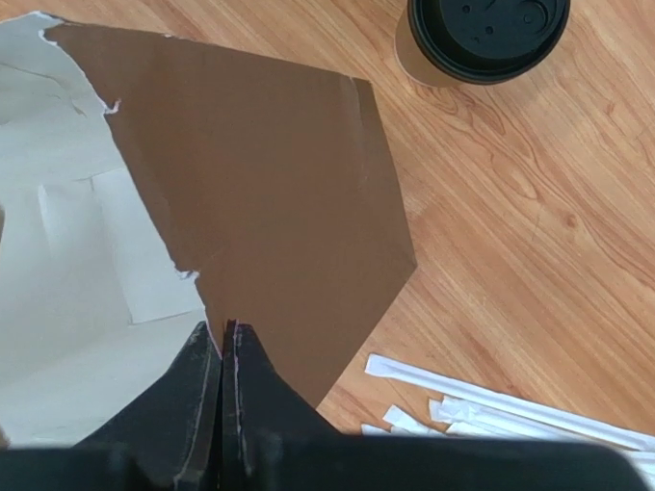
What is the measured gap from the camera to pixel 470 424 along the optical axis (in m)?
0.48

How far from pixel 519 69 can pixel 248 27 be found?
18.4cm

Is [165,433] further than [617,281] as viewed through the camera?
No

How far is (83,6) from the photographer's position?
419 mm

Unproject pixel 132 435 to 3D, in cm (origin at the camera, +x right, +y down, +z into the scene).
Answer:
(-2.5, 2.5, 7.7)

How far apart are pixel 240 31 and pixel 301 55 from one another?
0.05 metres

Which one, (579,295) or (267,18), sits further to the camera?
(579,295)

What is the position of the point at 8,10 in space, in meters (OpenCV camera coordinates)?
(-0.225, -0.167, 0.410)

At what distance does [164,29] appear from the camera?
0.43 m

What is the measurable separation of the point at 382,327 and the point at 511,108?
7.16 inches

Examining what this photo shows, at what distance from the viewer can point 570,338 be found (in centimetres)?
49.0

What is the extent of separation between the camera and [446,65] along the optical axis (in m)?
0.37

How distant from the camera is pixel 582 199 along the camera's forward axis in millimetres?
485

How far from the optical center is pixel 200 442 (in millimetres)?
77

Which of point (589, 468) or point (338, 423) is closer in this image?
point (589, 468)

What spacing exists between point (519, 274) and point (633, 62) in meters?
0.17

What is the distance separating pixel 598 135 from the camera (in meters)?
0.48

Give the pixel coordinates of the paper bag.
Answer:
(265, 193)
